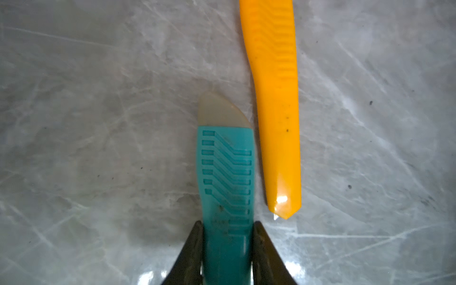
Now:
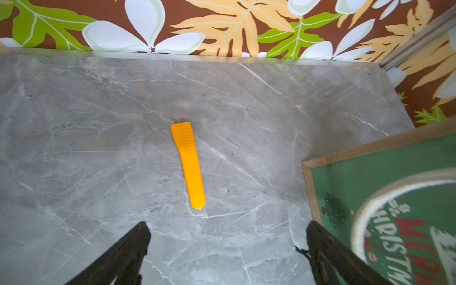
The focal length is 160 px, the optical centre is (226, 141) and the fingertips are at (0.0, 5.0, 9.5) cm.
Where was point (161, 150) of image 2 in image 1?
[209, 63]
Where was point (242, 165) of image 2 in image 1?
[389, 134]
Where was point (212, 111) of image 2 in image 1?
out of view
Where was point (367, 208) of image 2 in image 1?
out of view
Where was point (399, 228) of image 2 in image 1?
out of view
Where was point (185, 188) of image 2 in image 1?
[257, 164]
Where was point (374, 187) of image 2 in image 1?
out of view
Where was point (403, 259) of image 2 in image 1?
out of view
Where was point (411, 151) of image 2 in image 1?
out of view
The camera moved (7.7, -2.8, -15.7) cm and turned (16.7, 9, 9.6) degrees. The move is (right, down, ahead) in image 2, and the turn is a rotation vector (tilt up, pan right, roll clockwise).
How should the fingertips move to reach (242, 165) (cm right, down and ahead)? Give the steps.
In image 1: (389, 134)
Lens distortion: small
Without the rotation = (389, 134) rotated by (-16.7, -9, -9.6) degrees = (346, 157)
Shift in x = 346 - 242 = 104 px
Pixels from centre = 346 - 226 = 120 px
Depth = (focal length × move right - pixels from centre × move ahead) / shift = (160 × 7.7 - 120 × (-15.7)) / 104 = (1232 - (-1884)) / 104 = 3116 / 104 = 30.0 cm
Right of the camera ≈ 2.9 cm
Down from the camera ≈ 4.3 cm
From the fingertips = (right, down, depth) - fingertips = (2.9, 4.3, 30.0) - (0.0, 5.0, 9.5) = (2.9, -0.7, 20.5) cm
Between the fingers? no
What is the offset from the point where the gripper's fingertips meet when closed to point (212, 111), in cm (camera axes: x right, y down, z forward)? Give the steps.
In image 1: out of view, so can't triangulate
Estimated depth ≈ 32.0 cm
Right of the camera ≈ -2.9 cm
Down from the camera ≈ -5.5 cm
From the fingertips = (right, down, depth) - fingertips = (-2.9, -5.5, 32.0) - (0.0, 5.0, 9.5) = (-2.9, -10.5, 22.5) cm
Between the fingers? no
